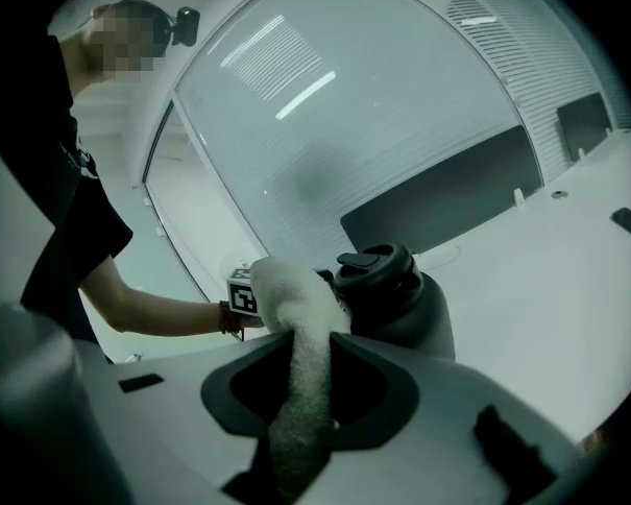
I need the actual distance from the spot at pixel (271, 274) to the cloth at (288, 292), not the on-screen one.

0.019 m

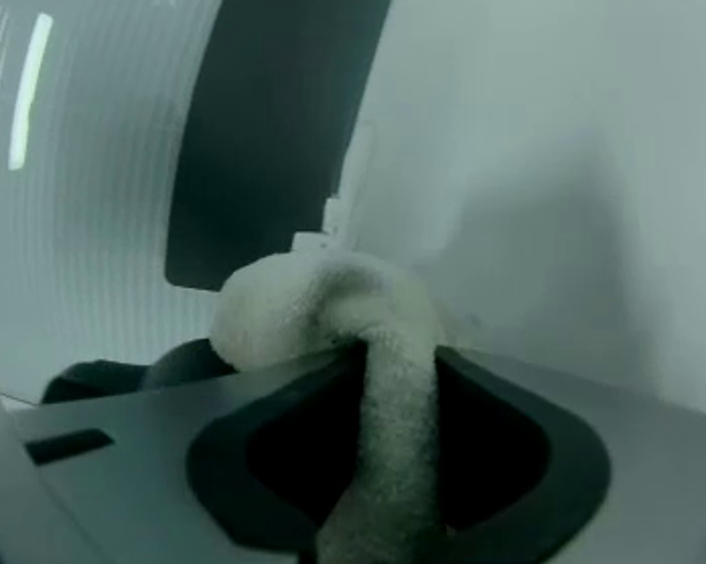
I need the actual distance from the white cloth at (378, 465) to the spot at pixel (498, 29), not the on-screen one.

0.268 m

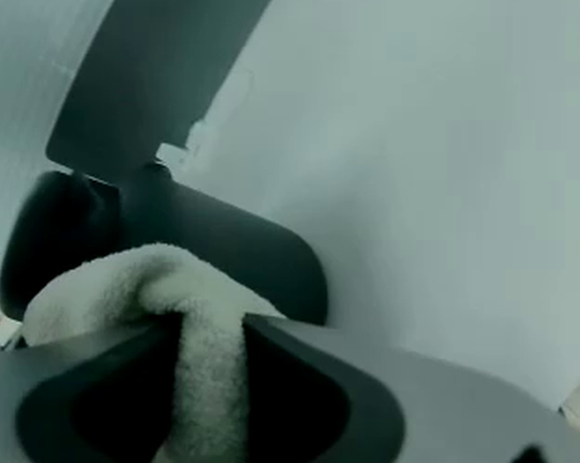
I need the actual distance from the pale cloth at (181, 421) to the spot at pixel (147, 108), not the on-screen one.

0.492 m

